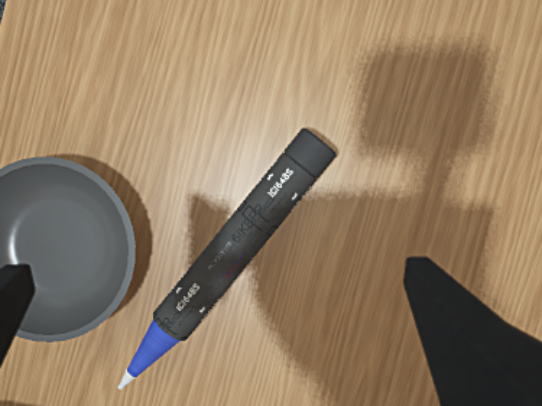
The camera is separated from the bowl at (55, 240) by 238 mm.
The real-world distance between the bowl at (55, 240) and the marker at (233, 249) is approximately 84 mm.
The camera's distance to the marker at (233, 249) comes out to 216 mm.
